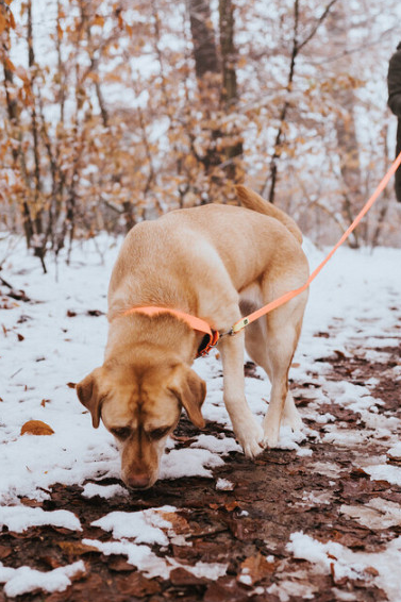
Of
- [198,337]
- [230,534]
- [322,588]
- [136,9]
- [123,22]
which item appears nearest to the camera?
[322,588]

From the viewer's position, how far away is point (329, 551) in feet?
7.28

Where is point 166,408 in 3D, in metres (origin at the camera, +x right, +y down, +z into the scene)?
(-0.15, 0.49, 2.56)

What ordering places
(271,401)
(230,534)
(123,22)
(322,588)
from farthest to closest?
(123,22) > (271,401) > (230,534) > (322,588)

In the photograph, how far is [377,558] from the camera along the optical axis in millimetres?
2165

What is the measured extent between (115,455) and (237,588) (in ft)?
4.19

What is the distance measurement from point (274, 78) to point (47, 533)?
12.1 m

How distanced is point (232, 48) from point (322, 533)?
9.15 meters

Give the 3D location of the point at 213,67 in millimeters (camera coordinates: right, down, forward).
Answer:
(252, -4301, 10850)

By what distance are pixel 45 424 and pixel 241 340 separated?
1.25 meters

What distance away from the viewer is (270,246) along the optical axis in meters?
3.90

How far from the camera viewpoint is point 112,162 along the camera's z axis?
8.70m

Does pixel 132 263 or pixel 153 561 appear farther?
pixel 132 263

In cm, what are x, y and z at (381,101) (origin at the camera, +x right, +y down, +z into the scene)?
(364, -399, 1155)

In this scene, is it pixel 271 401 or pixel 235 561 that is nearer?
pixel 235 561

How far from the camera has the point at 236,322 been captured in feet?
10.7

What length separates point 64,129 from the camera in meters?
7.57

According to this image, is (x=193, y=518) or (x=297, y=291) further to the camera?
(x=297, y=291)

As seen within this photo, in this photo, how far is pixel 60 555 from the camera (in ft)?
7.23

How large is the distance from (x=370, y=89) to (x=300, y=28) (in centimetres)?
197

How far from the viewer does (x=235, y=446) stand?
11.1ft

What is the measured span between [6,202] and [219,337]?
3.80 metres

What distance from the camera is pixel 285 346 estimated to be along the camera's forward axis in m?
3.63
